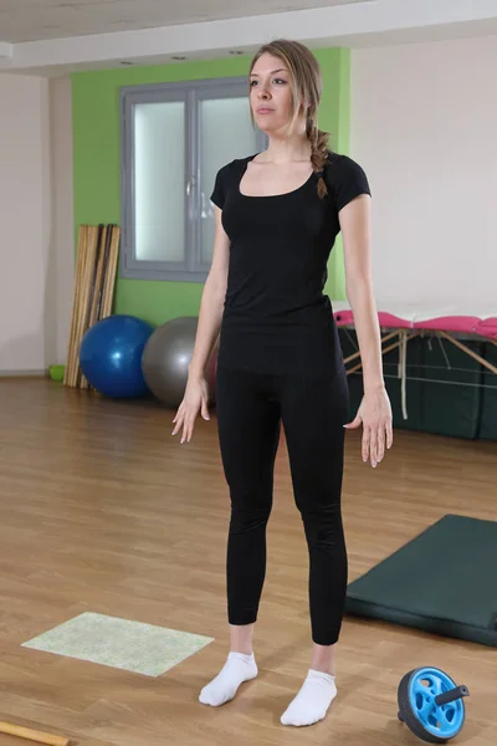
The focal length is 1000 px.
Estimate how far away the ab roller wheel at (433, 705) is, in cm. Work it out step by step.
Endpoints: (431, 666), (431, 743)
Real size ≈ 16.5 cm
Apparent size = 743 − 666 = 77 px
Depth = focal length × real size / apparent size = 1000 × 16.5 / 77 = 214.3 cm
